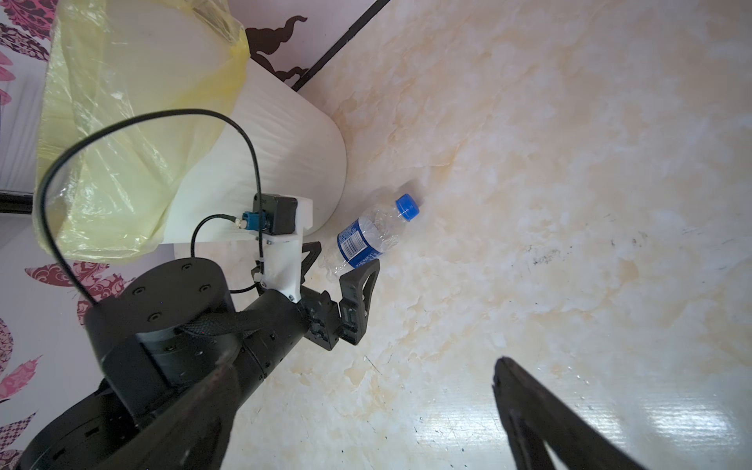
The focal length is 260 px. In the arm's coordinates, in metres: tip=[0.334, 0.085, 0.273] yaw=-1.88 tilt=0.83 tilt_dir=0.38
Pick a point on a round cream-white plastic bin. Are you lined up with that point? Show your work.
Round cream-white plastic bin: pixel (296, 138)
Going straight down, the gripper lands at: (490, 296)
Gap right in the image ≈ -0.192 m
Gap up in the image ≈ 0.182 m
Image right, in the arm's axes = (cos(yaw), sin(yaw)) = (cos(-1.88), sin(-1.88)) = (-0.304, -0.953)
Image up, in the arm's axes = (-sin(yaw), cos(yaw)) = (0.953, -0.304)
Move = gap right · image right + gap up · image up = -0.192 · (-0.304, -0.953) + 0.182 · (0.953, -0.304) = (0.232, 0.128) m
New position = tip + move = (0.334, 0.085) + (0.232, 0.128) = (0.566, 0.213) m
Distance to move = √(0.232² + 0.128²) = 0.265 m
Lined up (within 0.02 m)? 0.265 ≥ 0.02, so no
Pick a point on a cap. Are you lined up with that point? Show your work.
Cap: pixel (408, 209)
Going straight down, the gripper lands at: (490, 296)
Gap right in the image ≈ -0.083 m
Gap up in the image ≈ 0.098 m
Image right, in the arm's axes = (cos(yaw), sin(yaw)) = (cos(-1.88), sin(-1.88)) = (-0.304, -0.953)
Image up, in the arm's axes = (-sin(yaw), cos(yaw)) = (0.953, -0.304)
Move = gap right · image right + gap up · image up = -0.083 · (-0.304, -0.953) + 0.098 · (0.953, -0.304) = (0.119, 0.049) m
New position = tip + move = (0.334, 0.085) + (0.119, 0.049) = (0.453, 0.134) m
Distance to move = √(0.119² + 0.049²) = 0.129 m
Lined up (within 0.02 m)? 0.129 ≥ 0.02, so no
